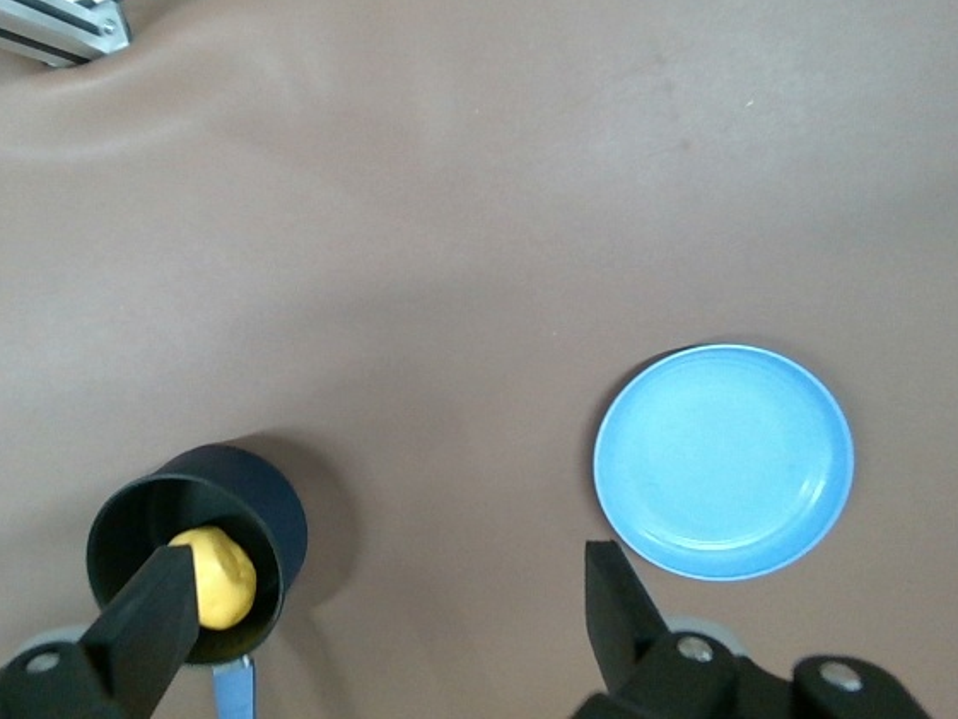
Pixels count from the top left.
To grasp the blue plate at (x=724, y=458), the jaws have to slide right.
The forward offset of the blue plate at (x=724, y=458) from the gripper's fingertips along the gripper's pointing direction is 14.1 in.
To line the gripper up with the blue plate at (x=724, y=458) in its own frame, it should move 9.9 in right and 4.0 in down.
